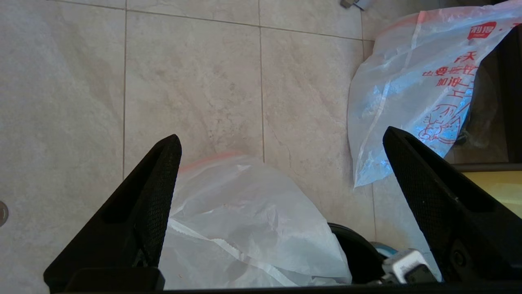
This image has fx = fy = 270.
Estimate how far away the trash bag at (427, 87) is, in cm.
62.1
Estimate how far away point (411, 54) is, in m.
0.579
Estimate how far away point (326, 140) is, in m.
0.697
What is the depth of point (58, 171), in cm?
52.3
